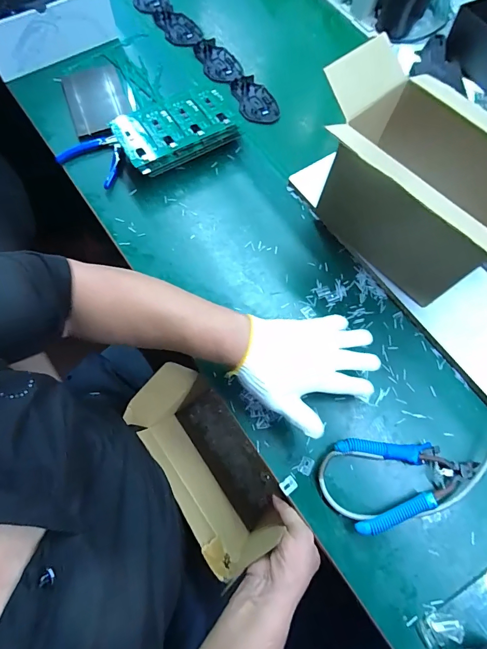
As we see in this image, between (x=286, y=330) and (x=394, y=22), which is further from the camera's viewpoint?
(x=394, y=22)

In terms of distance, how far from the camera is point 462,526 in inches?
17.64

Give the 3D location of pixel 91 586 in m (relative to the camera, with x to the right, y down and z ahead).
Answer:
(-0.108, 0.186, 0.257)

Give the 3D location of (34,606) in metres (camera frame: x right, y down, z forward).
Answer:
(-0.128, 0.172, 0.221)

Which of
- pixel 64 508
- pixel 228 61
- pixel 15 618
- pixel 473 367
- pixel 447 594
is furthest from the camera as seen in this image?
pixel 228 61

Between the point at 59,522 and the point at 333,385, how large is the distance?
1.052 feet

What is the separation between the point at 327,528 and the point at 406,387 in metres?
0.214

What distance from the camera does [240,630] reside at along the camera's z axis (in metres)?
0.382

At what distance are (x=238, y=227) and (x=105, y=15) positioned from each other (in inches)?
18.94

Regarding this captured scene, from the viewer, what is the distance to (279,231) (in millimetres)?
586

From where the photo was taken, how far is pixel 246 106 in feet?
2.250

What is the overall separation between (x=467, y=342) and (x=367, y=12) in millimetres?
774

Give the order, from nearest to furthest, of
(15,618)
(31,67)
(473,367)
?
1. (15,618)
2. (473,367)
3. (31,67)

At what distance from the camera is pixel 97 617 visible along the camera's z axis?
24.7 cm

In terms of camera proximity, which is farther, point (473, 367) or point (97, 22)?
point (97, 22)

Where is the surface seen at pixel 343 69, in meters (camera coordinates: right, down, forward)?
(0.115, -0.294, 0.418)

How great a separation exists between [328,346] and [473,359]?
225 mm

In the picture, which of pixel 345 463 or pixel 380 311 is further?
pixel 380 311

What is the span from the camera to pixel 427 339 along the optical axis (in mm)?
533

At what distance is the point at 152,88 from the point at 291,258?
43.4 centimetres

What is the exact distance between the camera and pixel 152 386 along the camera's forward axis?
0.489m

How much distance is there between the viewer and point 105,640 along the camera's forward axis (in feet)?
0.794

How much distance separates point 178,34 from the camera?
733 millimetres
